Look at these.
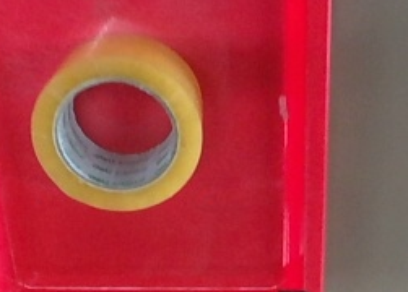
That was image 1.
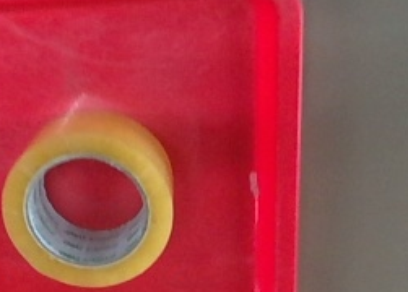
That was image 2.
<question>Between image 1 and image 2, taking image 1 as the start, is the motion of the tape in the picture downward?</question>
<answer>yes</answer>
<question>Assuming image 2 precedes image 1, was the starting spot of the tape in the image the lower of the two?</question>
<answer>yes</answer>
